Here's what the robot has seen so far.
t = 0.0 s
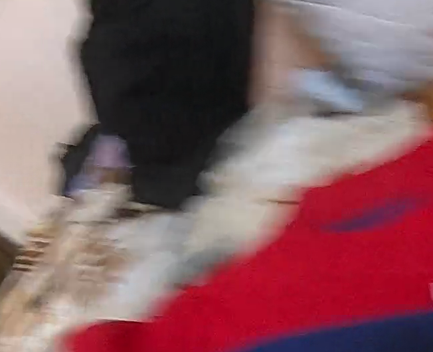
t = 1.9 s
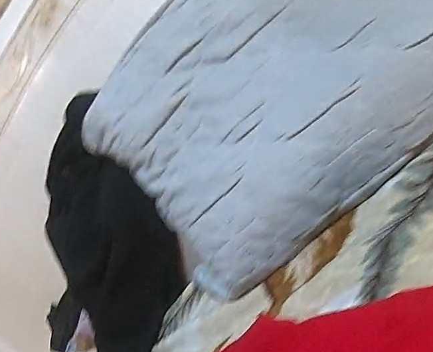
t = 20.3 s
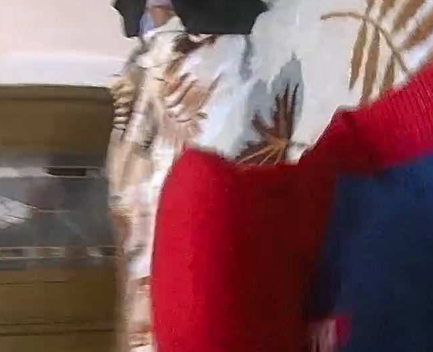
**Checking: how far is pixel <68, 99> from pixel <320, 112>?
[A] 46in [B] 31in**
A

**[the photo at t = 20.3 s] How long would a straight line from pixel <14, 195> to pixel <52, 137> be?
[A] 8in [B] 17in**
A

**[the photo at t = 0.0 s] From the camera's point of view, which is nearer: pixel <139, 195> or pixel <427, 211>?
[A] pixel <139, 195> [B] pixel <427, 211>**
B

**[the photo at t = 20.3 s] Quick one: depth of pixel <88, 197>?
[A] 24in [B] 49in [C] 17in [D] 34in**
B

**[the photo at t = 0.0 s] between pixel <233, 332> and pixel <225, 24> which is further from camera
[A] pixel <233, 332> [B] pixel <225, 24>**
B

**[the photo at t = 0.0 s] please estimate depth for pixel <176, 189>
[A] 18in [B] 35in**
A

